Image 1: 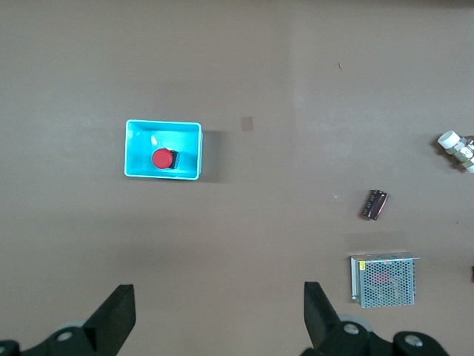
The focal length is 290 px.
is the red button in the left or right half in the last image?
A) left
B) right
A) left
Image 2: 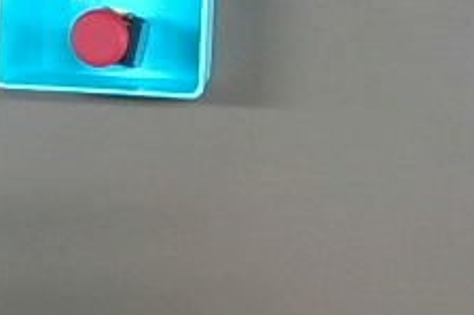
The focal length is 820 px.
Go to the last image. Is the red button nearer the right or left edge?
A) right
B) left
B) left
